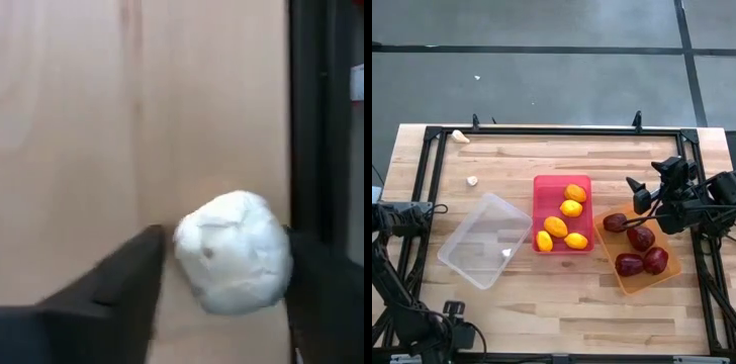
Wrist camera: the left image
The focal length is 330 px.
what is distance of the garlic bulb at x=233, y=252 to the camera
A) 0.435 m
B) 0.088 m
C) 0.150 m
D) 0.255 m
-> B
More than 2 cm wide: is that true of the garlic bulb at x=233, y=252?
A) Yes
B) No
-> A
